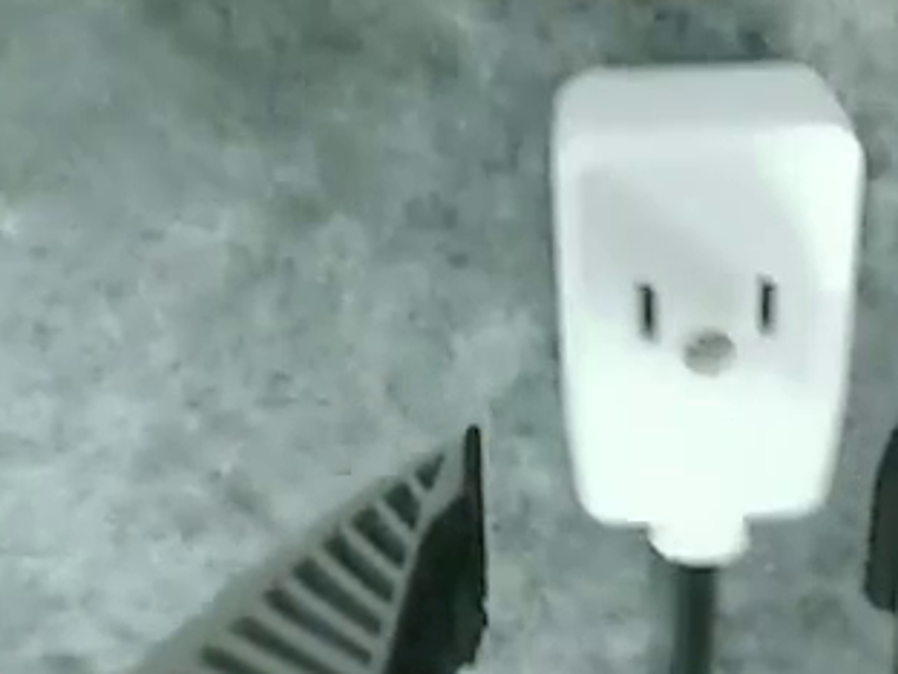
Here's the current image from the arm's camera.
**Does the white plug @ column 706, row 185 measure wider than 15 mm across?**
yes

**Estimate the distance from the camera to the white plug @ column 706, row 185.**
The camera is 136 mm from the white plug @ column 706, row 185.

